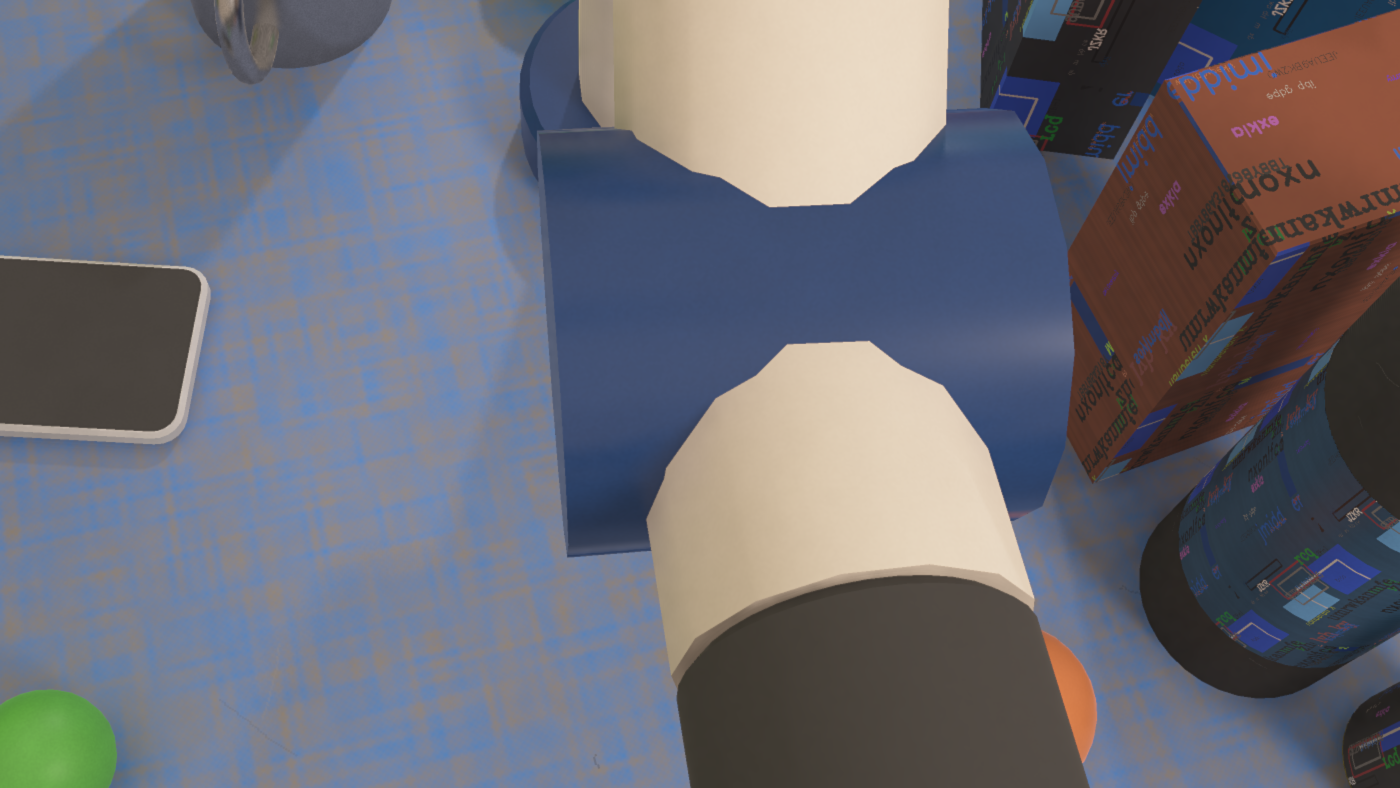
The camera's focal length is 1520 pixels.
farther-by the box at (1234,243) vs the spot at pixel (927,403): 16.9 cm.
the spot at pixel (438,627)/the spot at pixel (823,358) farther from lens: The spot at pixel (438,627).
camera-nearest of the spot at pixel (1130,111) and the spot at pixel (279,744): The spot at pixel (279,744).
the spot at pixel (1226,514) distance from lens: 46.9 cm.
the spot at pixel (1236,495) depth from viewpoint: 46.2 cm.
